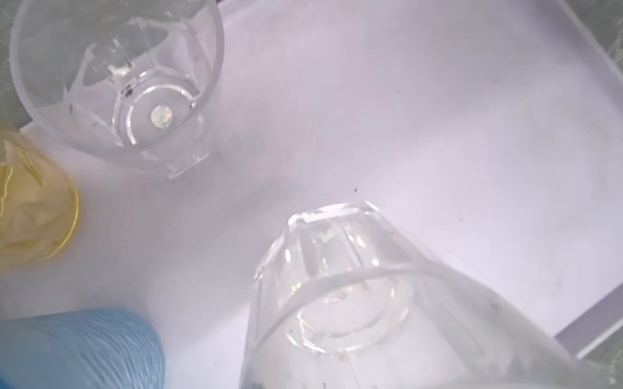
The distance between the camera and point 380,80 comes out to 25 cm.
The direct distance between point 30,296 and point 380,80 works out to 24 cm.
The distance between the lens and point 33,276 is 20 cm.
The Euclidean distance from point 151,215 to point 289,51 measures 13 cm.
Point 289,51 appears at a camera distance of 24 cm.
